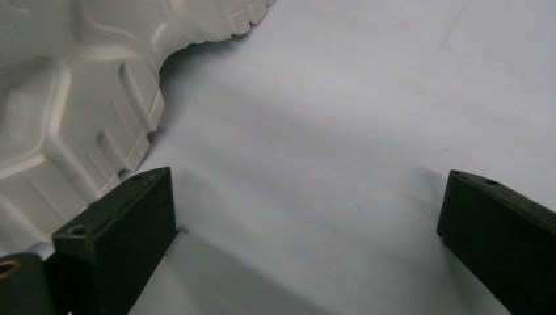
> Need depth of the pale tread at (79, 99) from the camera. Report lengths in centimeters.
9.7 cm
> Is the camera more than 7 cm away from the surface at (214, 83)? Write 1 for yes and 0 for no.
1
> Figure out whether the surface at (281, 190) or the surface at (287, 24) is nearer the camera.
the surface at (281, 190)
